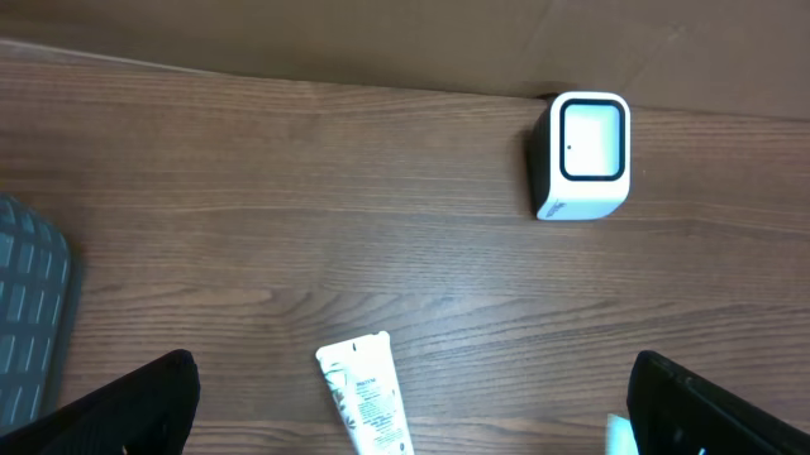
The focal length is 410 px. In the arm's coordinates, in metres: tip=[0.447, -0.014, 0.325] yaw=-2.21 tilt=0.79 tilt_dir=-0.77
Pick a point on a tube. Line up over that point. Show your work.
Tube: at (356, 360)
Going straight down, the gripper lands at: (364, 369)
Gap right in the picture ≈ -0.008 m
Gap up in the picture ≈ 0.008 m
Picture right, in the arm's axes = (cos(yaw), sin(yaw)) = (cos(-2.21), sin(-2.21)) = (-0.597, -0.803)
Picture up, in the arm's axes = (-sin(yaw), cos(yaw)) = (0.803, -0.597)
Move = gap right × picture right + gap up × picture up = -0.008 × (-0.597, -0.803) + 0.008 × (0.803, -0.597) = (0.011, 0.002) m
New position = tip + move = (0.447, -0.014) + (0.011, 0.002) = (0.458, -0.012) m
Distance to move = √(0.011² + 0.002²) = 0.011 m
Lined up before moving (within 0.02 m)? 0.011 < 0.02, so yes
